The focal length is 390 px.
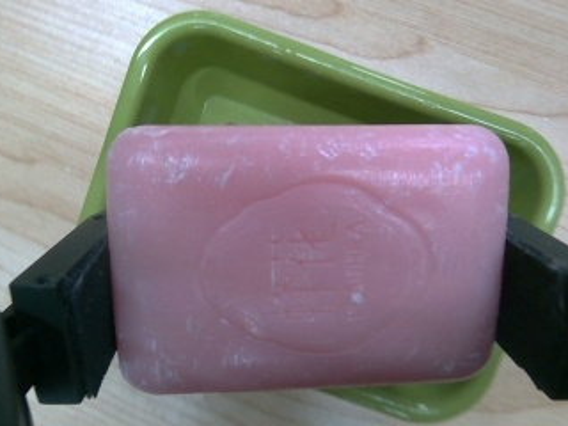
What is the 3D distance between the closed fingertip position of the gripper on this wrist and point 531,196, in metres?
0.07

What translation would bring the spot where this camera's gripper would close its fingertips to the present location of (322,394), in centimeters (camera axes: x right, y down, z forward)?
(0.7, 6.2, 3.3)

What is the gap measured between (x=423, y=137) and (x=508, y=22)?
112 millimetres

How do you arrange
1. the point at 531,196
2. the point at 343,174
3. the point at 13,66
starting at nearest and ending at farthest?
the point at 343,174 → the point at 531,196 → the point at 13,66

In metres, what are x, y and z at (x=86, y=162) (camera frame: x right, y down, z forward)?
(-0.072, -0.018, 0.139)

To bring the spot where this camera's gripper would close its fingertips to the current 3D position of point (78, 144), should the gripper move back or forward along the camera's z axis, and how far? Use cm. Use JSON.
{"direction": "forward", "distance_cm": 2.6}

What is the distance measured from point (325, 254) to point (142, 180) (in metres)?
0.03

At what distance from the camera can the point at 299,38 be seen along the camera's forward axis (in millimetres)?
141

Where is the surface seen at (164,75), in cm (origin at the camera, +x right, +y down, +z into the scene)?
(-3.4, -3.9, 10.7)

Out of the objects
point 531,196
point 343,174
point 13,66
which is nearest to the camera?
point 343,174

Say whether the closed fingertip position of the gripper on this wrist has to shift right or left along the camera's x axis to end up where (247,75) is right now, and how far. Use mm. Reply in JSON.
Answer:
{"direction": "left", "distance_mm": 18}

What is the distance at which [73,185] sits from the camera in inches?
5.48

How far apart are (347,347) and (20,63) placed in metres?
0.15

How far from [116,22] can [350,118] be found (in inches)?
3.59

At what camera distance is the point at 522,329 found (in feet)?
0.24

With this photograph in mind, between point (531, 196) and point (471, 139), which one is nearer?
point (471, 139)

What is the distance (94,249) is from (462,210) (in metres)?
0.07

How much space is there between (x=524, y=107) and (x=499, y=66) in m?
0.02

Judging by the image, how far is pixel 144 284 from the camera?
0.07m

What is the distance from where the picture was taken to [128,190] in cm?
6.3

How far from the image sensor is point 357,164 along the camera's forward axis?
0.06 meters

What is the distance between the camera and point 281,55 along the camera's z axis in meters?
0.10

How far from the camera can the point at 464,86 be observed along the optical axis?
143 mm

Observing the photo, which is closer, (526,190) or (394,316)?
(394,316)

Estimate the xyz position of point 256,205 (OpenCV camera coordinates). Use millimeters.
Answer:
(-5, -1, 64)

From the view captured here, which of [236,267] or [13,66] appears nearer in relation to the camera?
[236,267]

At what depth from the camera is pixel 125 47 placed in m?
0.14
